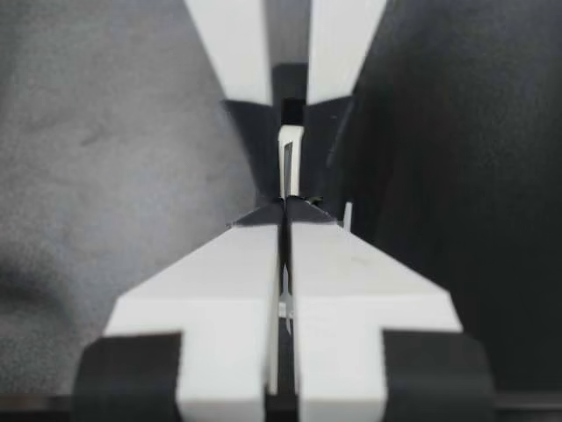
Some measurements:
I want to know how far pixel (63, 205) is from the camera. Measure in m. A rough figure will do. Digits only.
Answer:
0.43
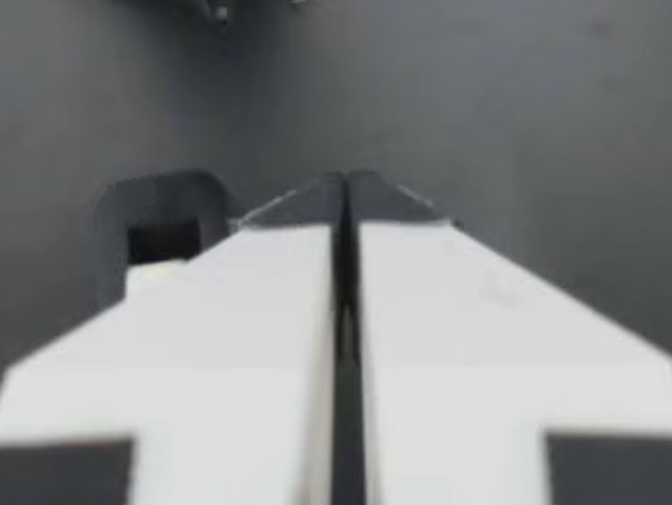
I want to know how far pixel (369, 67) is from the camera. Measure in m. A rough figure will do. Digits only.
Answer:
0.55
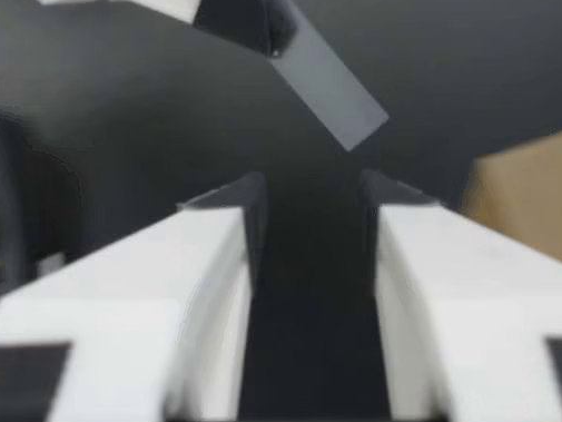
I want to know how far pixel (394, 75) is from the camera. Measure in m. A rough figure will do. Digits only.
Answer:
0.44
